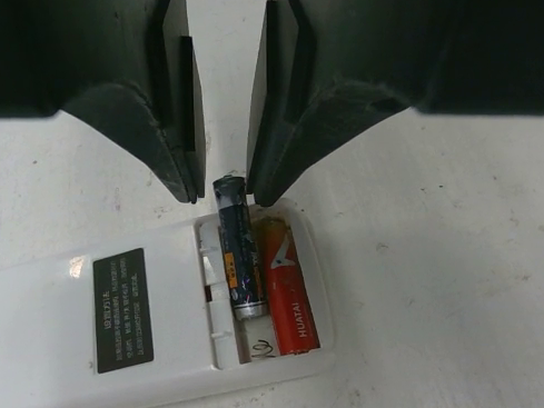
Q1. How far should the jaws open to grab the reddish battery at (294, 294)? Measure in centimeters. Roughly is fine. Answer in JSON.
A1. {"result_cm": 1}

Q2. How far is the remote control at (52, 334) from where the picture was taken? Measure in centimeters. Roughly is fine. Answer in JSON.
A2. {"result_cm": 14}

